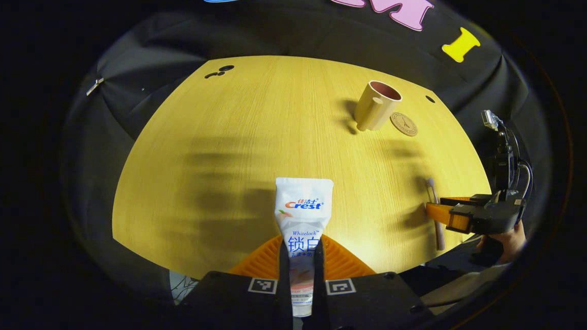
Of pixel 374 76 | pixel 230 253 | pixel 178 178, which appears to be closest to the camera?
pixel 230 253

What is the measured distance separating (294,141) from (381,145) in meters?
0.19

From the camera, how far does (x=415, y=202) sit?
0.822ft

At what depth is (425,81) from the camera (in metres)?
0.49

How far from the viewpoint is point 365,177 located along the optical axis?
0.891 feet

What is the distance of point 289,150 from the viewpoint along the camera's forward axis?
0.29 m

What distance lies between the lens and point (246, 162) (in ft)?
0.89

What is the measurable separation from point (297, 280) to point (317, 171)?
194 millimetres

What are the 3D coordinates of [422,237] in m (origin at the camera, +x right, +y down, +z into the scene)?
(0.247, 0.162, 0.212)

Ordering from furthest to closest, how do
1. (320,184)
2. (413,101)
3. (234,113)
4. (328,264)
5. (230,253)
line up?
(413,101)
(234,113)
(230,253)
(320,184)
(328,264)

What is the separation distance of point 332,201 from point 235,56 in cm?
68.9

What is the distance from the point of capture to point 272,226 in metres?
0.22

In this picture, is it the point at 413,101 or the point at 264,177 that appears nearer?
the point at 264,177

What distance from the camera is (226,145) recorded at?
11.19 inches

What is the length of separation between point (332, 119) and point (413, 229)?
0.31m

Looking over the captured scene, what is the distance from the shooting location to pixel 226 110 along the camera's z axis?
330 millimetres

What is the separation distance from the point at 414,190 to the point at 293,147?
263 millimetres

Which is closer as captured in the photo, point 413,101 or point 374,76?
point 413,101

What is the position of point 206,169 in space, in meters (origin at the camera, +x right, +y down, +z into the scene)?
(-0.153, 0.009, 0.258)

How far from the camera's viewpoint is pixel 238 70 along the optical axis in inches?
16.85

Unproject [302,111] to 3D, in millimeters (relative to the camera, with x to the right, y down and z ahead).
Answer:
(18, -134, 342)

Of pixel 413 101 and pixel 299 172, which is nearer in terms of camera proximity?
pixel 299 172

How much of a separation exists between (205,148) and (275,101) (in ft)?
0.65
